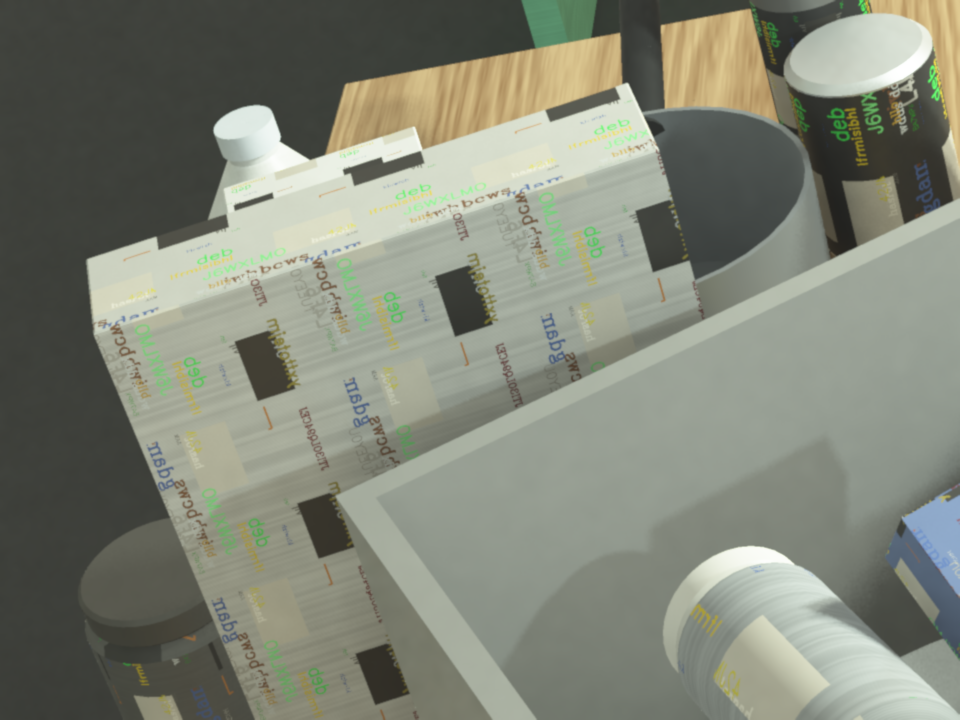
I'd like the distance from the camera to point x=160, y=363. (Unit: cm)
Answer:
approx. 109.0 centimetres
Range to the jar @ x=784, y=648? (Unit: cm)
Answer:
approx. 98.2 centimetres
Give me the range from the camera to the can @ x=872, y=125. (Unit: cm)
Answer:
approx. 142.8 centimetres
